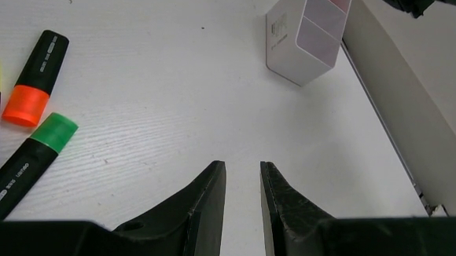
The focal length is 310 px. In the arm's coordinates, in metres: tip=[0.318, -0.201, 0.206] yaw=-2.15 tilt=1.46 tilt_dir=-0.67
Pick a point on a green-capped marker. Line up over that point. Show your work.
Green-capped marker: pixel (37, 152)
Where the gripper would land: (120, 237)
Gap right in the picture ~ -0.086 m
Gap up in the picture ~ 0.055 m
Picture right, in the arm's axes = (cos(yaw), sin(yaw)) = (cos(-2.15), sin(-2.15)) = (-0.547, -0.837)
Picture up, in the arm's axes = (-sin(yaw), cos(yaw)) = (0.837, -0.547)
Move = gap right * picture right + gap up * picture up = -0.086 * (-0.547, -0.837) + 0.055 * (0.837, -0.547) = (0.093, 0.042) m
Goal = tip + move = (0.318, -0.201) + (0.093, 0.042) = (0.411, -0.159) m
Length of the move = sqrt(0.093**2 + 0.042**2) = 0.102 m
Lined up already (within 0.02 m)? 0.102 >= 0.02, so no
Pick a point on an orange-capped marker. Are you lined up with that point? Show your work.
Orange-capped marker: pixel (34, 85)
Where the gripper would land: (120, 237)
Gap right in the picture ~ -0.107 m
Gap up in the picture ~ 0.114 m
Picture right, in the arm's axes = (cos(yaw), sin(yaw)) = (cos(-2.15), sin(-2.15)) = (-0.547, -0.837)
Picture up, in the arm's axes = (-sin(yaw), cos(yaw)) = (0.837, -0.547)
Move = gap right * picture right + gap up * picture up = -0.107 * (-0.547, -0.837) + 0.114 * (0.837, -0.547) = (0.154, 0.027) m
Goal = tip + move = (0.318, -0.201) + (0.154, 0.027) = (0.472, -0.174) m
Length of the move = sqrt(0.154**2 + 0.027**2) = 0.156 m
Lined up (within 0.02 m)? 0.156 >= 0.02, so no
